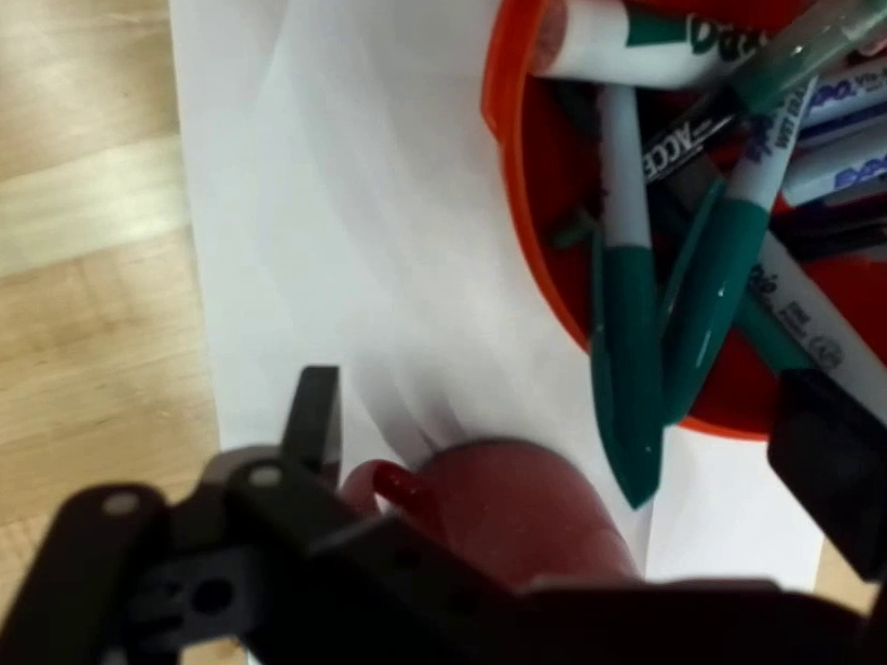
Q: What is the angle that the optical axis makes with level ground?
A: 66°
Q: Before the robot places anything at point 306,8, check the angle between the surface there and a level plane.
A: 1°
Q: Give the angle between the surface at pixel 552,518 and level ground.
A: 88°
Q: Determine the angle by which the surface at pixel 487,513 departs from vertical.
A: 3°
